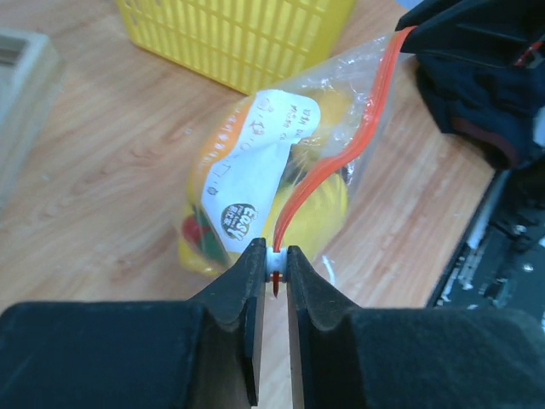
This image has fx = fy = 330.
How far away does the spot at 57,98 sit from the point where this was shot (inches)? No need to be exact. 16 inches
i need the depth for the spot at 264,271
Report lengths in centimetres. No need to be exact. 13 centimetres
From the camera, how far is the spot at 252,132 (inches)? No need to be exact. 9 inches
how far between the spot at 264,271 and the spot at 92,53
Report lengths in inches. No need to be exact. 18 inches
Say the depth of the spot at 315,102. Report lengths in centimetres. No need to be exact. 24 centimetres
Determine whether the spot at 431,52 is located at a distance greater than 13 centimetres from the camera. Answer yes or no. Yes
